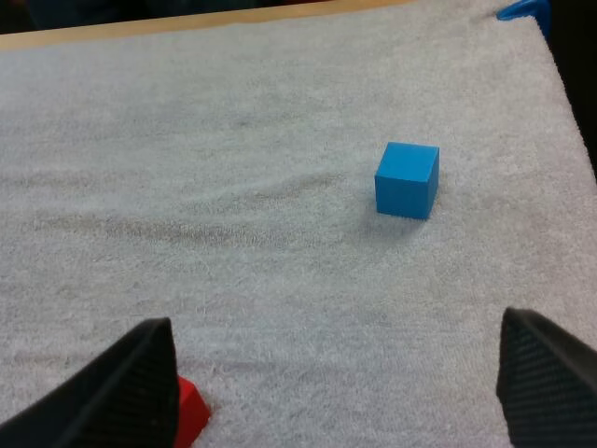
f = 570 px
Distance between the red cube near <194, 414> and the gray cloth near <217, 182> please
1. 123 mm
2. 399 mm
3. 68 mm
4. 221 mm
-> 4
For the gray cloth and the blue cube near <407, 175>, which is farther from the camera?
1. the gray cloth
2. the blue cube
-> 1
